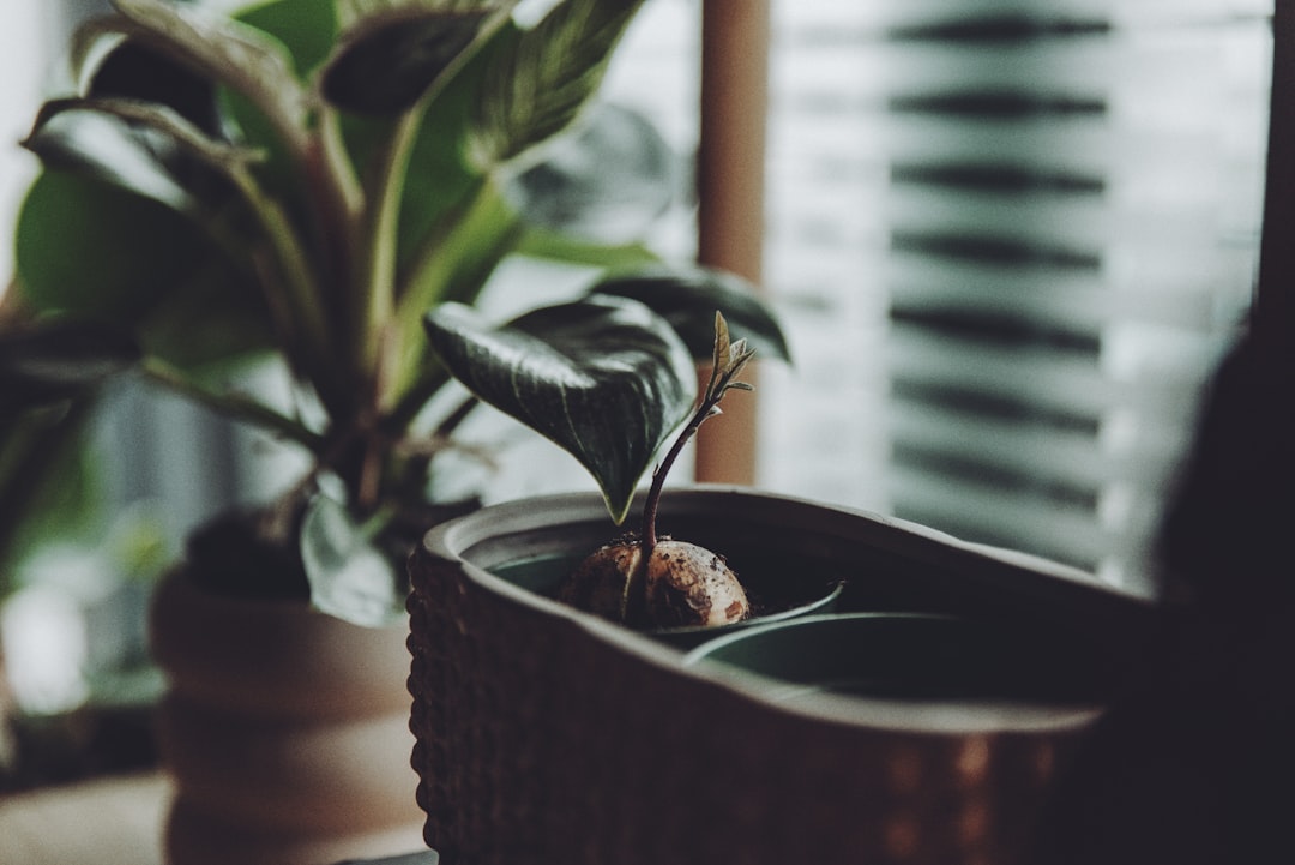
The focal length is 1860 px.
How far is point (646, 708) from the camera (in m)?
0.30
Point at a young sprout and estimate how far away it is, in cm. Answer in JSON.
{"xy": [668, 560], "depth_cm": 35.2}
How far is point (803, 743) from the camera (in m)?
0.29
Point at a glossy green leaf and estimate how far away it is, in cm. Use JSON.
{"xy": [579, 380], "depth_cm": 38.0}
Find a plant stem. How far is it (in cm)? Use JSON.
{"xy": [703, 410], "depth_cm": 34.3}
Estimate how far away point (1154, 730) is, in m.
0.29
